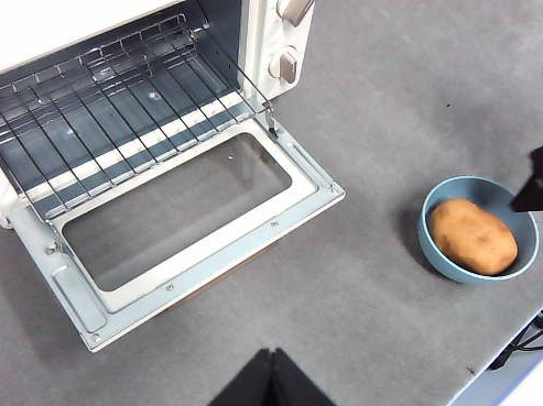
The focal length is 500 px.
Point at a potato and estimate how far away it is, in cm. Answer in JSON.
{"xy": [468, 233], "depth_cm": 50.5}
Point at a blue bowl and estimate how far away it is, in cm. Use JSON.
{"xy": [490, 195], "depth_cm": 54.0}
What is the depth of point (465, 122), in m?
0.640
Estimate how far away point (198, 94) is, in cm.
57.5
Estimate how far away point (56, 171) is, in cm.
50.9
